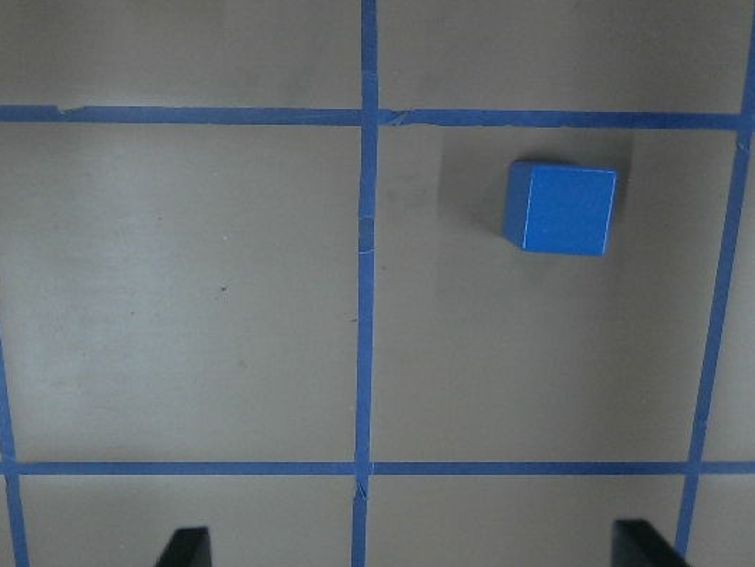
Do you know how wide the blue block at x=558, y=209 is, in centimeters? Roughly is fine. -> 6 centimeters
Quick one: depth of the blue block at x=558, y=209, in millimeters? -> 376 millimeters
